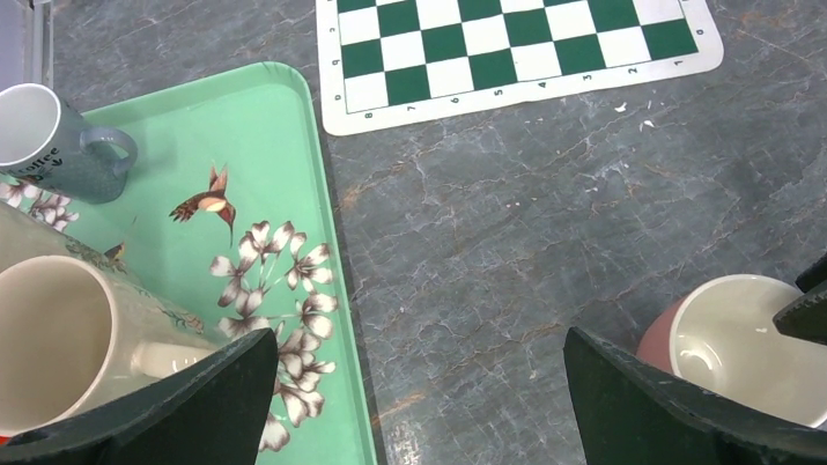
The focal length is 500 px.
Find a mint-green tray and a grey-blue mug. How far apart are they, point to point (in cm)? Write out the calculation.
Mint-green tray: at (233, 118), depth ≈ 44.1 cm
Grey-blue mug: at (35, 139), depth ≈ 37.6 cm
Offset in the image plane ≈ 13.1 cm
Depth offset = 44.1 - 37.6 = 6.5 cm
Straight-line distance = sqrt(offset in the image plane^2 + depth offset^2) = sqrt(13.1^2 + 6.5^2) = 14.6 cm
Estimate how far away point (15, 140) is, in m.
0.370
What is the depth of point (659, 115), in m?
0.397
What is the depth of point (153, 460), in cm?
8.1
